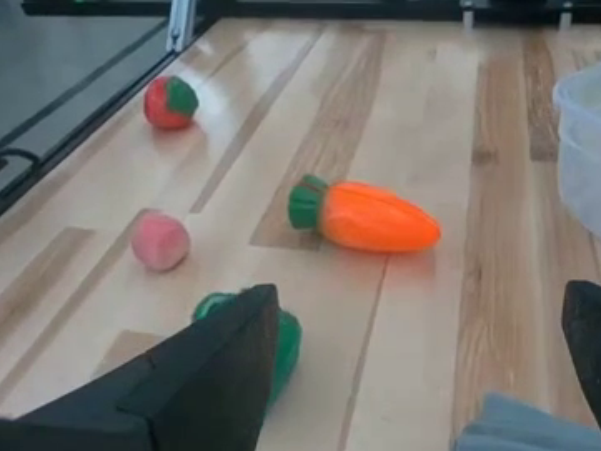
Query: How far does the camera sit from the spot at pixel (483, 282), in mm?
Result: 296 mm
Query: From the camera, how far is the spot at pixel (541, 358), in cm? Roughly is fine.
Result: 25 cm
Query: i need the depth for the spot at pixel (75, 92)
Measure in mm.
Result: 2749 mm
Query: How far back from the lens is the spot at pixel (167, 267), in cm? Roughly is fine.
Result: 33 cm
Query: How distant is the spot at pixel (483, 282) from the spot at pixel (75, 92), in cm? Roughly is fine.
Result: 280 cm
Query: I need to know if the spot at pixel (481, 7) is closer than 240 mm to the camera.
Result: no
